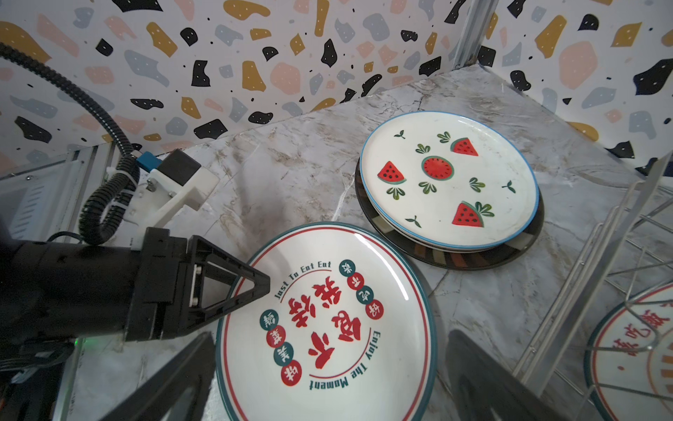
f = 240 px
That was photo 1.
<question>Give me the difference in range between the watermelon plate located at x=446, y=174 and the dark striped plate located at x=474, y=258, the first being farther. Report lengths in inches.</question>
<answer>~2.2 inches</answer>
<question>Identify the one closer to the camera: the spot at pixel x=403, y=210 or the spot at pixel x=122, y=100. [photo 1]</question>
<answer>the spot at pixel x=403, y=210</answer>
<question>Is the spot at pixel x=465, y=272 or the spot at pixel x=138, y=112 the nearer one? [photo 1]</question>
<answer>the spot at pixel x=465, y=272</answer>
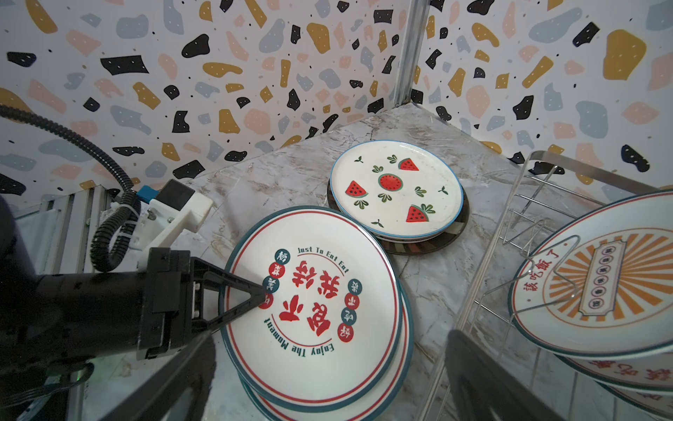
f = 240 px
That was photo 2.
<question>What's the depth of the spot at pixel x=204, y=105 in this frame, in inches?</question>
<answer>~17.8 inches</answer>
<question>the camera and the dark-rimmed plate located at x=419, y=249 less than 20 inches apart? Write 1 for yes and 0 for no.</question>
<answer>1</answer>
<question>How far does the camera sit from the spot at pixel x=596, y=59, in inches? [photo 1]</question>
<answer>~14.0 inches</answer>
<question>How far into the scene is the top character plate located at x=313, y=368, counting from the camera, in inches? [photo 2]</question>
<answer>~9.3 inches</answer>
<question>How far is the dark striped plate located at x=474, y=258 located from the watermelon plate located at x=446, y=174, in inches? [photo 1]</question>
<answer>~4.1 inches</answer>
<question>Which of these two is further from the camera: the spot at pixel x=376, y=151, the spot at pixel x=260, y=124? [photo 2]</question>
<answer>the spot at pixel x=260, y=124</answer>
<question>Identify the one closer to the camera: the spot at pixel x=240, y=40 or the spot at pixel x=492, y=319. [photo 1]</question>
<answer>the spot at pixel x=492, y=319</answer>
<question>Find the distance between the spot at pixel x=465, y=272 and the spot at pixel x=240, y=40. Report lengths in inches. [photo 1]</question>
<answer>~18.0 inches</answer>
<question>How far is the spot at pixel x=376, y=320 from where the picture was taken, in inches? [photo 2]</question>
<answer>~10.3 inches</answer>
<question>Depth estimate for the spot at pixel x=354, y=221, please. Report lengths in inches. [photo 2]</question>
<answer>~12.4 inches</answer>
